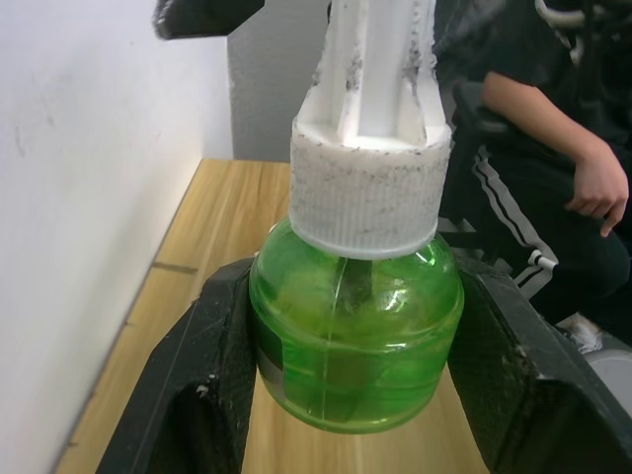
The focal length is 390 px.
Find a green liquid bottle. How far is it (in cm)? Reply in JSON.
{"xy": [356, 333], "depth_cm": 6.5}
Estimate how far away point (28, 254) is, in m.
0.214
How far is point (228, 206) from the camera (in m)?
0.466
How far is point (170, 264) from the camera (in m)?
0.382
